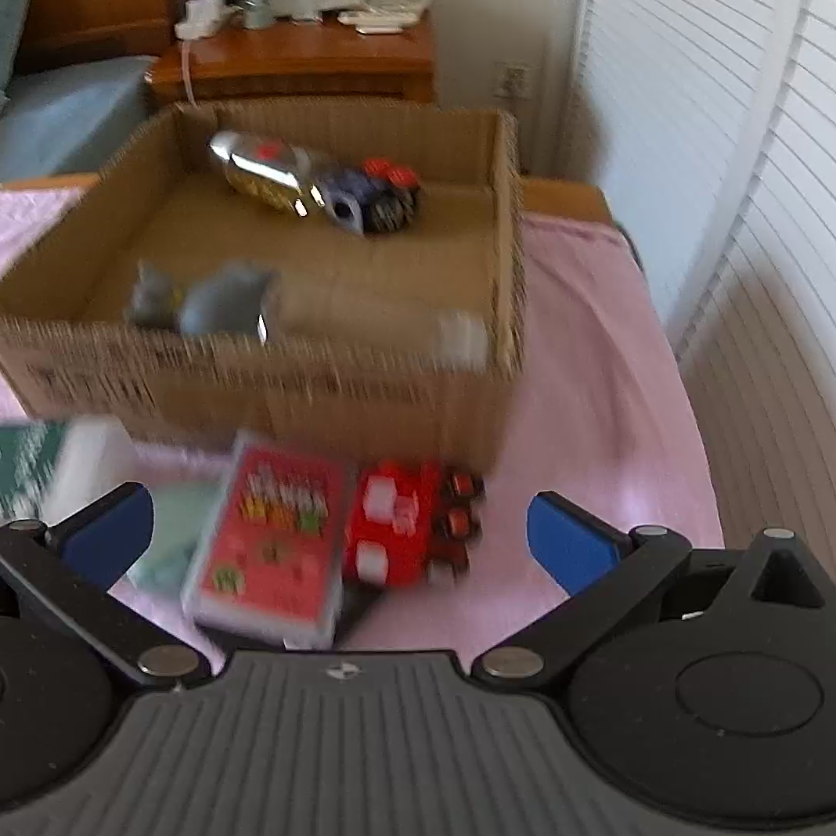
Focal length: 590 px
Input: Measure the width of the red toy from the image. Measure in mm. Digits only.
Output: 49
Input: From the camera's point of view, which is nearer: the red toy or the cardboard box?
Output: red toy
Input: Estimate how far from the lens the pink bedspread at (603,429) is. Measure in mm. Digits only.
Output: 269
